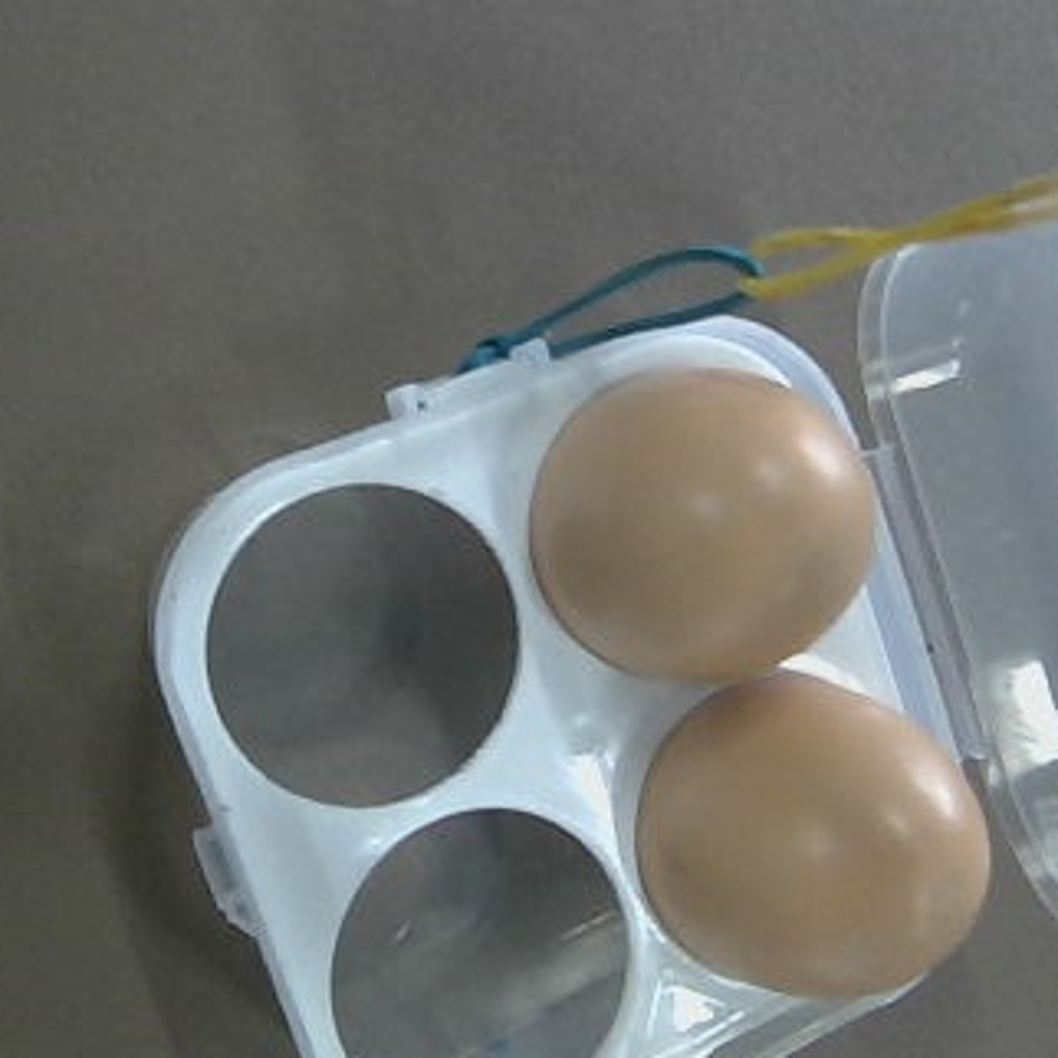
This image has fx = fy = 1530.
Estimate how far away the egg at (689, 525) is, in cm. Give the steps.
True size ≈ 4.4 cm
Opposite edges: (530, 525), (875, 525)
Size in pixels = 875 - 530 = 345 px
Depth = focal length * true size / size in pixels = 1530 * 4.4 / 345 = 19.5 cm
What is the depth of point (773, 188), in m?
0.254
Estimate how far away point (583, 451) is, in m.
0.199
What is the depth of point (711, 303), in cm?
24.8
